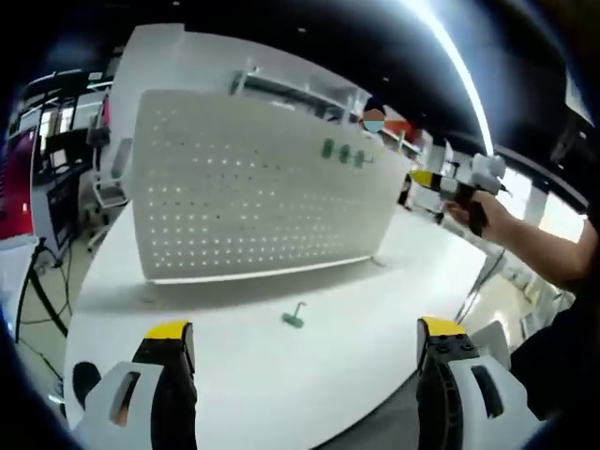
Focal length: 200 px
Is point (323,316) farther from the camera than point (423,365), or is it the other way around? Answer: point (323,316)
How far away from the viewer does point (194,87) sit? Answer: 181.2 cm
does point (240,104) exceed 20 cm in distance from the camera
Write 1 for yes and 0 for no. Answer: 1
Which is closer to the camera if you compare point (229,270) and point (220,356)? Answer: point (220,356)
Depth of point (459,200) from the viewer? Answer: 27.0 cm
